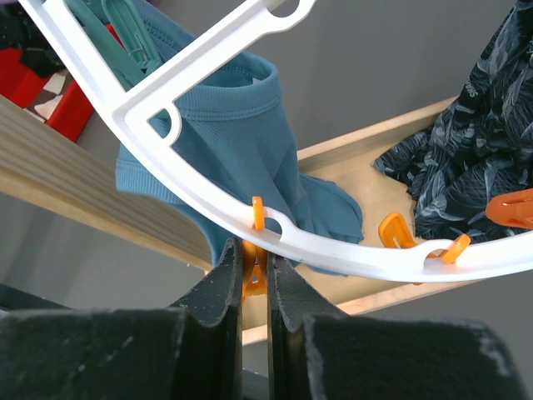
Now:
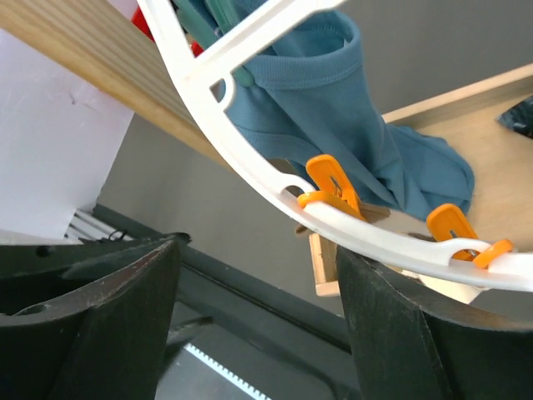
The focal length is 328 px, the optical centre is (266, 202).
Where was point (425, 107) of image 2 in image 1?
[312, 153]
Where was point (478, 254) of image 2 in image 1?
moved
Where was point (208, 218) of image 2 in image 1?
[93, 273]
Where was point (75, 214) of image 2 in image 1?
out of view
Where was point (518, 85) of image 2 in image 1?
[384, 136]
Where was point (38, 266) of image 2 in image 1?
out of view
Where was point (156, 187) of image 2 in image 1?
[27, 241]
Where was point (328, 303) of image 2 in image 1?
hidden
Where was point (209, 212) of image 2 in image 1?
[94, 266]
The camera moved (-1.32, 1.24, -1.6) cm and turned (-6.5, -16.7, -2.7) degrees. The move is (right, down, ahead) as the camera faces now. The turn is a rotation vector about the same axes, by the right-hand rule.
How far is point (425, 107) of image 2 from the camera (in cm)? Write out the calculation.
In image 1: (312, 153)
Lens distortion: small
With the camera's turn undone = (312, 153) rotated by (6.5, 16.7, 2.7) degrees = (423, 112)
Shift in y = 112 - 107 = 5 px, too small to triangulate
Estimated depth ~ 44.2 cm
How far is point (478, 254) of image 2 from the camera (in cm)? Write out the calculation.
In image 1: it moved, so can't triangulate
Estimated depth ~ 11.9 cm
